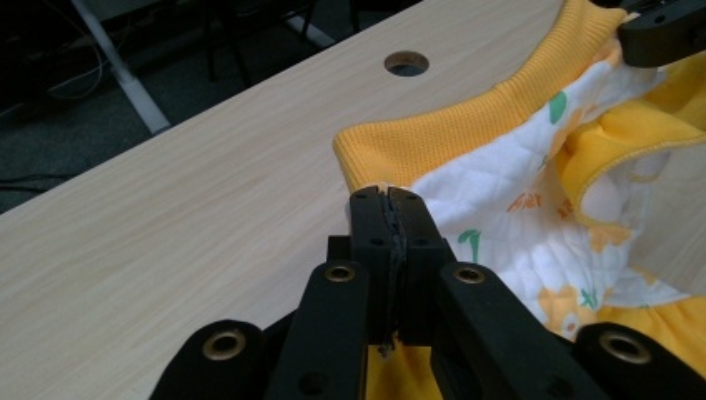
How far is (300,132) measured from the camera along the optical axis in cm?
34.1

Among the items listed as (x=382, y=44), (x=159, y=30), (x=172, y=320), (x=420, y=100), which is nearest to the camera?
(x=172, y=320)

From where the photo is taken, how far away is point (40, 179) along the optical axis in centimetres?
114.4

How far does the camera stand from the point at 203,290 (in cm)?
25.1

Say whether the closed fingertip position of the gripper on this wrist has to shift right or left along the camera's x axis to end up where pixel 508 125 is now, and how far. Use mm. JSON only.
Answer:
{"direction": "right", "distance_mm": 38}

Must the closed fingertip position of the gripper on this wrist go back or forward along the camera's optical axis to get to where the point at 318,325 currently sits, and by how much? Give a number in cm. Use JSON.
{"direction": "back", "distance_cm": 5.7}

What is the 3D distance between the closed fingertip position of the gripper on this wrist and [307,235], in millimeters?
168

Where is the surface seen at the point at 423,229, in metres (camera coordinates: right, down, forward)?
(0.016, 0.006, 0.081)

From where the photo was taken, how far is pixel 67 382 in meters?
0.219

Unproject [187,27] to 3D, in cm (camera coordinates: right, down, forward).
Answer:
(-75.4, -78.5, 163.1)

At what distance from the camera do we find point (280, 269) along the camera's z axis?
0.259 meters

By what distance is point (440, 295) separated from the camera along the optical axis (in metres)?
0.069

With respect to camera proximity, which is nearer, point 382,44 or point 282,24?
point 382,44

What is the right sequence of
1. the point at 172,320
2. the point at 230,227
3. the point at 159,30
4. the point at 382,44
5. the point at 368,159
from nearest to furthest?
1. the point at 368,159
2. the point at 172,320
3. the point at 230,227
4. the point at 382,44
5. the point at 159,30

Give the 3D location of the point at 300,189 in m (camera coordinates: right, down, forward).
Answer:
(-0.044, -0.009, 0.301)

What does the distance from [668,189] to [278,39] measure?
5.173ft

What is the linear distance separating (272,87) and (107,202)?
189 mm

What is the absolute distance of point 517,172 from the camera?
0.344 feet

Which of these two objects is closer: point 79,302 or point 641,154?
point 641,154

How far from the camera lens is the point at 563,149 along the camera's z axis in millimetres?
131

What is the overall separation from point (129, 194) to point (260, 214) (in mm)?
118

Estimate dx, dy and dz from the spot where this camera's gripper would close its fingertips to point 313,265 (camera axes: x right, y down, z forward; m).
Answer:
(-0.038, 0.039, 0.146)

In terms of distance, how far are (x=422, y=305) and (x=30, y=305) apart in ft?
0.976

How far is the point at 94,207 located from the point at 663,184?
46.7 cm

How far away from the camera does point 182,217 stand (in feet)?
0.944

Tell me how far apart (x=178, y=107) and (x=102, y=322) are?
123.8 centimetres
